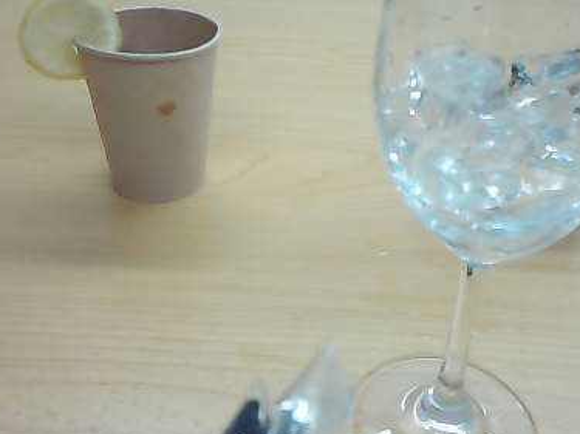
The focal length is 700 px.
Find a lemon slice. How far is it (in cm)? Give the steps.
Pixel: (65, 16)
Endpoints: (28, 62), (105, 0)
Span in the image = sqrt((105 - 28)^2 + (62 - 0)^2) = 99 px
Actual span ≈ 4.9 cm
Depth = focal length * actual span / span in the image = 700 * 4.9 / 99 = 34.6 cm
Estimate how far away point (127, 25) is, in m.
0.401
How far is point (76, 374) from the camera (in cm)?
29.0
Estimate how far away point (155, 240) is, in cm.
37.0
